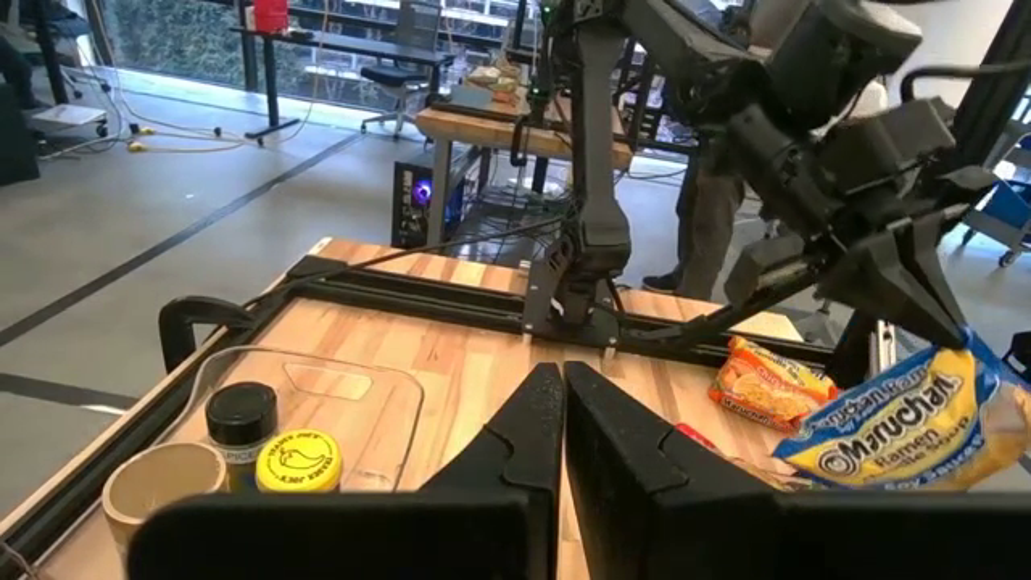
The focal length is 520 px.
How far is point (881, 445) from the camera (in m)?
0.31
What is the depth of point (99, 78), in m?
4.18
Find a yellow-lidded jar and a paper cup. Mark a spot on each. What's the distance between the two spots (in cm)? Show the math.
Yellow-lidded jar: at (298, 458), depth ≈ 31.3 cm
Paper cup: at (178, 469), depth ≈ 30.0 cm
Gap across the image ≈ 6.5 cm
Depth gap = 31.3 - 30.0 = 1.3 cm
Distance = √(gap across the image² + depth gap²) = √(6.5² + 1.3²) = 6.6 cm
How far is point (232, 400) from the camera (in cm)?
35.5
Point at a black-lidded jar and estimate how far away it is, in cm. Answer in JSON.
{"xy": [242, 418], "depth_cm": 34.3}
